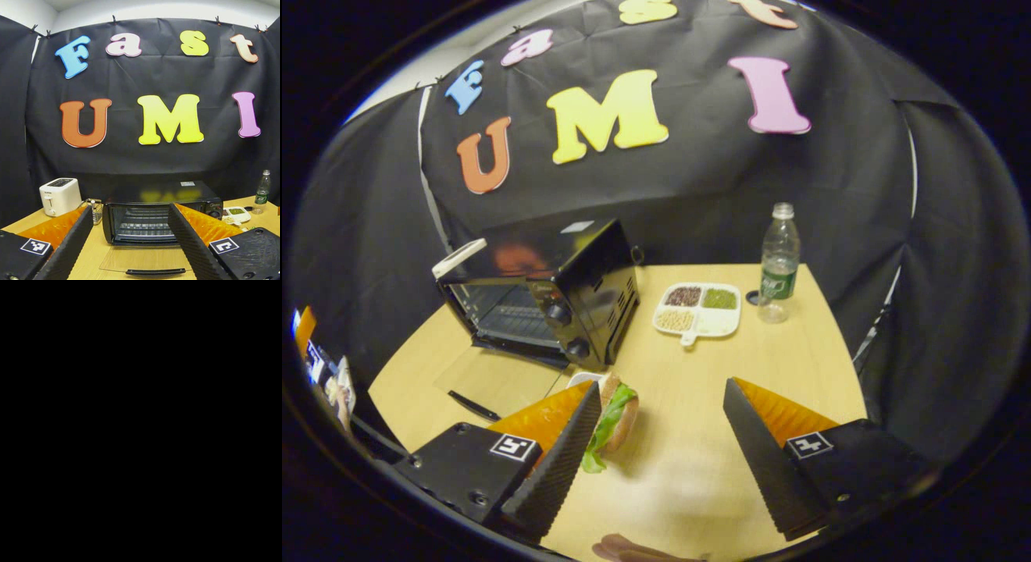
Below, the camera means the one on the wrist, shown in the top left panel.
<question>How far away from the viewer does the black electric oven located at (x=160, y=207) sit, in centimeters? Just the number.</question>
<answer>38</answer>
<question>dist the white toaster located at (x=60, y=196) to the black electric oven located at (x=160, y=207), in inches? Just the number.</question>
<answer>16</answer>
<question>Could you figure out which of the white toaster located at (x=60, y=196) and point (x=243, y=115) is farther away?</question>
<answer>point (x=243, y=115)</answer>
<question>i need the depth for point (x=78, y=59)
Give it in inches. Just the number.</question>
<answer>35</answer>
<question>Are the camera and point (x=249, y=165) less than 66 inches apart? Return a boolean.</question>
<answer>True</answer>
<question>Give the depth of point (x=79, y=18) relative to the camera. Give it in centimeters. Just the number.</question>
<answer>110</answer>
